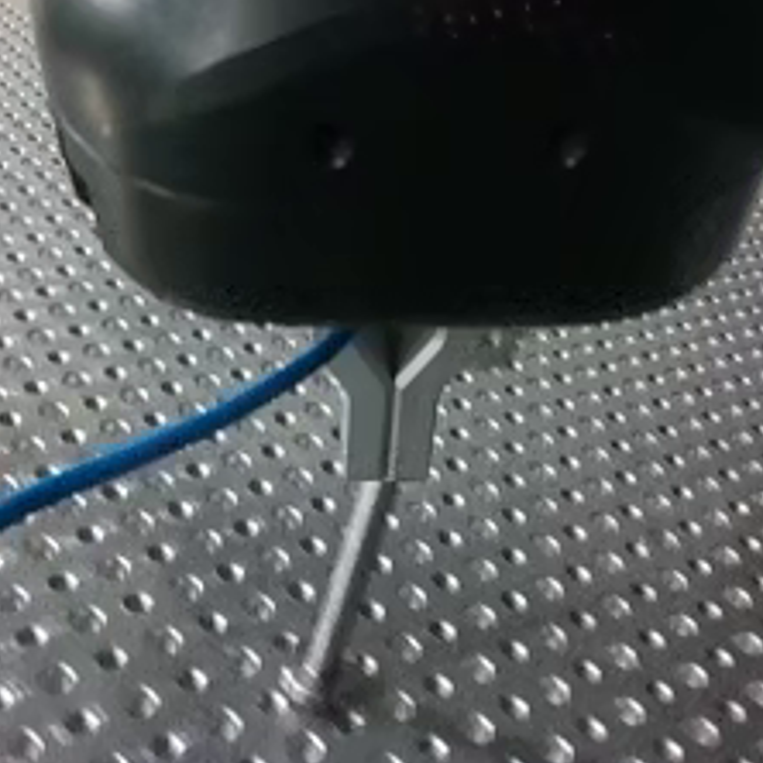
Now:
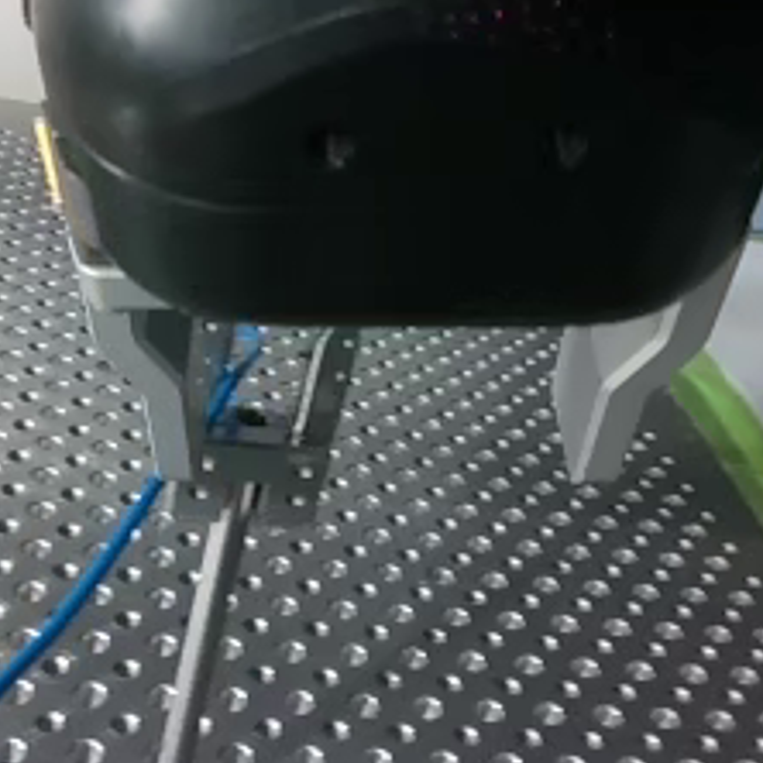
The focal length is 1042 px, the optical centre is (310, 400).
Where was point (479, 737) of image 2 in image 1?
[674, 696]
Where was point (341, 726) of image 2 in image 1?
[523, 649]
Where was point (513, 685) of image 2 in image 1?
[724, 657]
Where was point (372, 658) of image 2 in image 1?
[570, 595]
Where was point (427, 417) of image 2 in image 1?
[680, 390]
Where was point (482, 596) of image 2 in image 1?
[707, 566]
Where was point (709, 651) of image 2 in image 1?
out of view
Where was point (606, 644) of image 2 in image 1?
out of view
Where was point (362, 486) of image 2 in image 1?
[593, 439]
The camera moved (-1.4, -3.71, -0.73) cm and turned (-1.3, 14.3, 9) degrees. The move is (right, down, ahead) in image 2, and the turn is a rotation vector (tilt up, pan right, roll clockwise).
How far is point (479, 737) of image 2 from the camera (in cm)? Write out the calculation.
Same point in image 1: (674, 696)
Lens distortion: small
With the camera's turn undone = (674, 696) rotated by (1.3, -14.3, -9) degrees = (437, 618)
Disparity in y = 618 − 737 = -119 px
Pixels from centre = 618 − 400 = 218 px
Depth = (focal length × move down − pixels from centre × move ahead) ÷ disparity = (1042 × (-3.71) − 218 × (-0.73)) ÷ (-119) = (-3865.82 − (-159.14)) ÷ (-119) = -3706.68 ÷ (-119) = 31.1 cm
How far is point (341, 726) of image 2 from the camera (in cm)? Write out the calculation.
Same point in image 1: (523, 649)
Lens distortion: small
With the camera's turn undone = (523, 649) rotated by (1.3, -14.3, -9) degrees = (294, 603)
Disparity in y = 603 − 726 = -123 px
Pixels from centre = 603 − 400 = 203 px
Depth = (focal length × move down − pixels from centre × move ahead) ÷ disparity = (1042 × (-3.71) − 203 × (-0.73)) ÷ (-123) = (-3865.82 − (-148.19)) ÷ (-123) = -3717.63 ÷ (-123) = 30.2 cm
